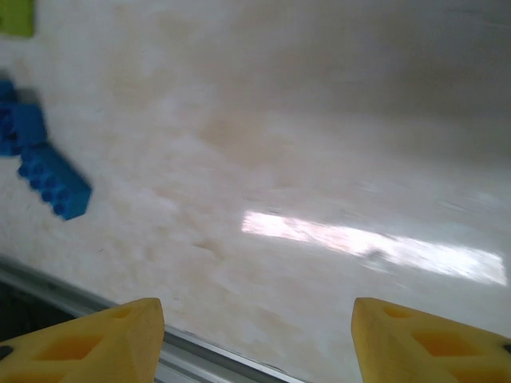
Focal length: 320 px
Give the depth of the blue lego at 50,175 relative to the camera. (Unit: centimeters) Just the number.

24.8

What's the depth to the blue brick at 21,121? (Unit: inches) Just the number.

9.7

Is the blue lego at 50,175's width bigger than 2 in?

no

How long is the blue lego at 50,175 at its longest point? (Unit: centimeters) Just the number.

6.9

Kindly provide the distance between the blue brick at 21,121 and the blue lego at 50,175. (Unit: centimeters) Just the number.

4.8

